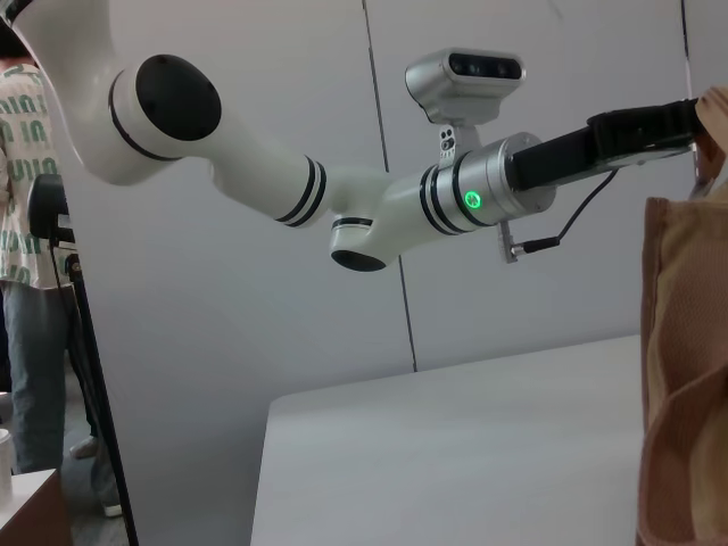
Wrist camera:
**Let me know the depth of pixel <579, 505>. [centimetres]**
50.6 centimetres

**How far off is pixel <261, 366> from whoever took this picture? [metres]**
0.904 metres

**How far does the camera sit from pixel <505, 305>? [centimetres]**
92.5 centimetres

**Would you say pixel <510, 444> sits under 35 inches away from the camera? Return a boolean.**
true

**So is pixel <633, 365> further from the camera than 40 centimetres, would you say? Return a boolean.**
true

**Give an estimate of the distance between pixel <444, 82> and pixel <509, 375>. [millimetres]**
446 millimetres

